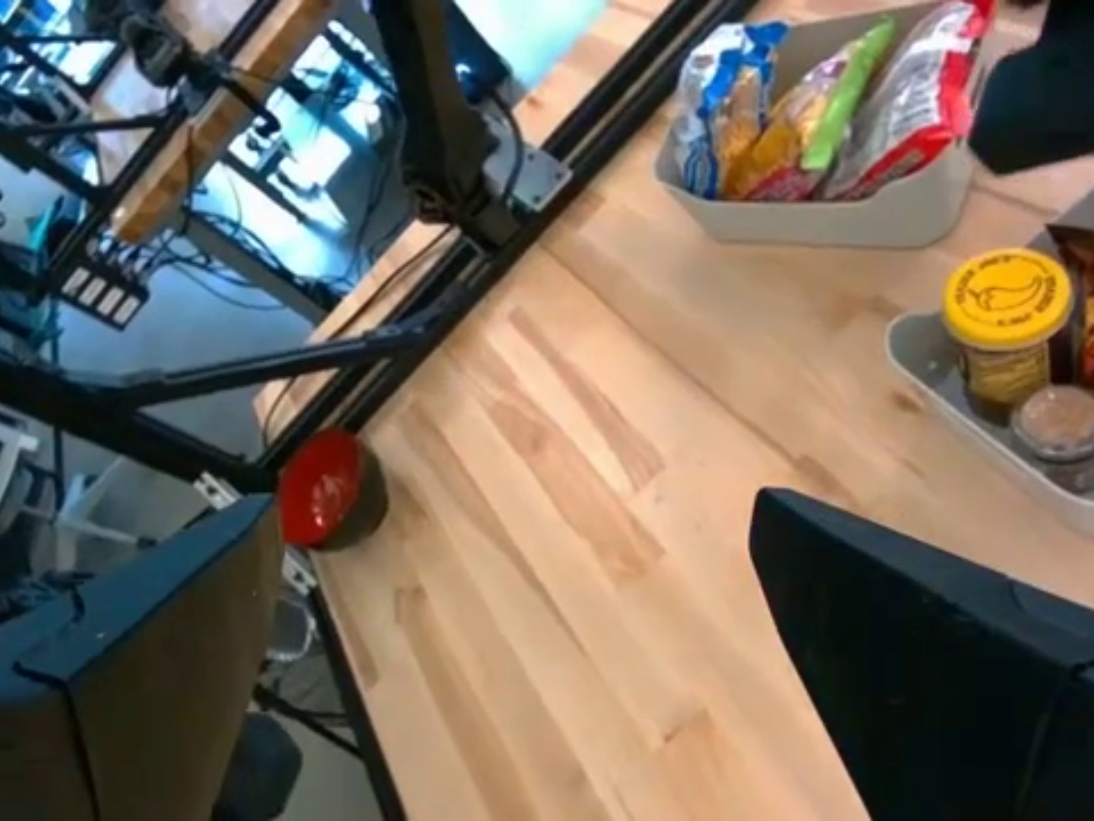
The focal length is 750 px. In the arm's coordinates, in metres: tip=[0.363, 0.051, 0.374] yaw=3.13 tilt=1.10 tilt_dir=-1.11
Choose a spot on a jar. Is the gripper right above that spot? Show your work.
Jar: at (1010, 288)
Going straight down, the gripper lands at: (1010, 766)
Error right in the picture ≈ 0.079 m
Error up in the picture ≈ 0.185 m
Picture right, in the arm's axes = (cos(yaw), sin(yaw)) = (cos(3.13), sin(3.13)) = (-1.000, 0.012)
Picture up, in the arm's axes = (-sin(yaw), cos(yaw)) = (-0.012, -1.000)
Move = error right × picture right + error up × picture up = 0.079 × (-1.000, 0.012) + 0.185 × (-0.012, -1.000) = (-0.081, -0.184) m
Target = tip + move = (0.363, 0.051) + (-0.081, -0.184) = (0.282, -0.133) m
Length of the move = √((-0.081)² + (-0.184)²) = 0.201 m
Lined up (within 0.02 m)? 0.201 ≥ 0.02, so no
